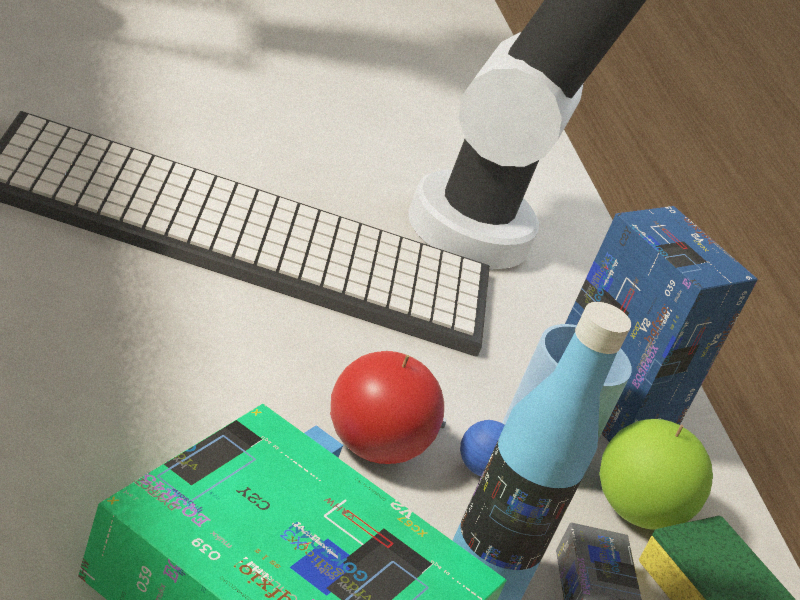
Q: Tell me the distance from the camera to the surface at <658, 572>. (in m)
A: I'd say 1.13 m.
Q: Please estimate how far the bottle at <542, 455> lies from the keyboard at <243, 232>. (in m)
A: About 0.43 m apart.
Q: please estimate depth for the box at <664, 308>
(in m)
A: Around 1.20 m.
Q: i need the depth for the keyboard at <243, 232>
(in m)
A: It's roughly 1.32 m from the lens.
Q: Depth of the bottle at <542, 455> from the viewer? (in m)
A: The depth is 0.99 m.
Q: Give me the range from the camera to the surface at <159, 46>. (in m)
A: 1.57 m, roughly.
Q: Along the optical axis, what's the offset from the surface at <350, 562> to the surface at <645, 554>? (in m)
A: The gap is 0.18 m.
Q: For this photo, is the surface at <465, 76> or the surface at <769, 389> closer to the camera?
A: The surface at <465, 76> is nearer.
